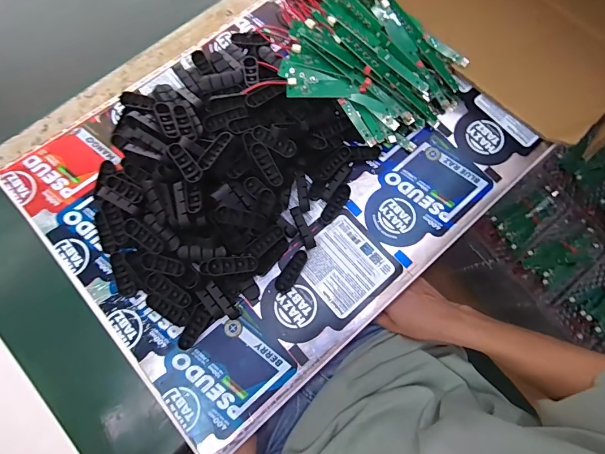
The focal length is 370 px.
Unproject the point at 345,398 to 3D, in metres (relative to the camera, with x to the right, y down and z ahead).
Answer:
(0.055, 0.219, 0.471)

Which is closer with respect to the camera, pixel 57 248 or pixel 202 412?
pixel 202 412

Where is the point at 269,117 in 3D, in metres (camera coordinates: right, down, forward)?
(-0.036, -0.120, 0.406)

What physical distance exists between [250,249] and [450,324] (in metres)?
0.283

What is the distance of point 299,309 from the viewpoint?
0.374m

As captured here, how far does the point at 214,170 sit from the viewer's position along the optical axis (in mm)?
368

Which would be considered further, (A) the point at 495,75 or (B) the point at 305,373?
(A) the point at 495,75

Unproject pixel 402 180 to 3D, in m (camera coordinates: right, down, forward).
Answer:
(0.112, -0.052, 0.412)

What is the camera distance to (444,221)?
1.314 feet

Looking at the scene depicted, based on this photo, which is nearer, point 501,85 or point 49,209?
point 49,209

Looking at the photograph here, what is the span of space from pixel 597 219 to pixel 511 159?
47.1 cm

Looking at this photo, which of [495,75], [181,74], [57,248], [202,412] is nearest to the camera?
[202,412]

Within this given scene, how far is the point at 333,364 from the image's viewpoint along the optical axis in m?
0.508

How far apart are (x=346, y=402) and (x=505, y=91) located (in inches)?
20.87

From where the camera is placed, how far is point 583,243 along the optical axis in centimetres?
71.5

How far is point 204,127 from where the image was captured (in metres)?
0.400

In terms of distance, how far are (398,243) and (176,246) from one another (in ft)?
0.755

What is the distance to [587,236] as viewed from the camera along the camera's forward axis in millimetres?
720

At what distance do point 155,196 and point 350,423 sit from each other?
357 mm

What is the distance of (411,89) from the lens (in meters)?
0.396

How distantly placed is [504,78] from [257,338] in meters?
0.540

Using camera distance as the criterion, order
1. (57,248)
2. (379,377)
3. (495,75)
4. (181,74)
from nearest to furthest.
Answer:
(57,248), (181,74), (379,377), (495,75)

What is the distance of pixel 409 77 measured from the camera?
0.401 metres
